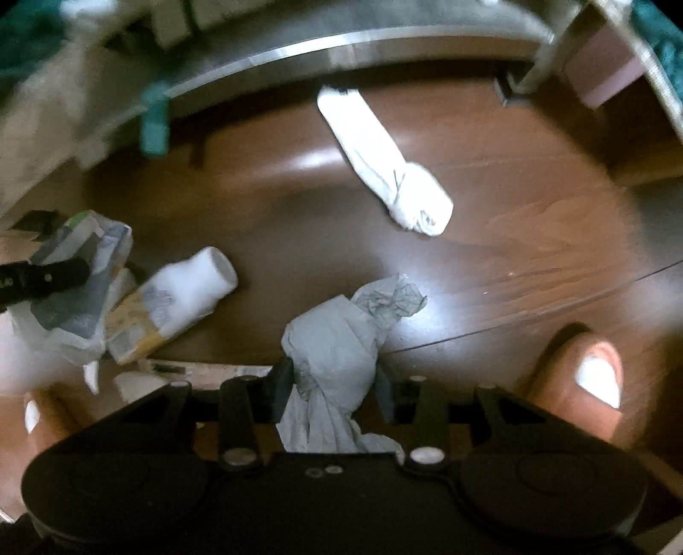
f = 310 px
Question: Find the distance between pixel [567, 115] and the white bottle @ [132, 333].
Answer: Roughly 46.0cm

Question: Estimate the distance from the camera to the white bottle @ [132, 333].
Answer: Roughly 21.7cm

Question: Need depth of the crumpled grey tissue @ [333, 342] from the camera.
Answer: Roughly 13.0cm

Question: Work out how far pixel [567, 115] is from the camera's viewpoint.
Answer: Roughly 22.9cm

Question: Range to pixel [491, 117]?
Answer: Roughly 23.6cm

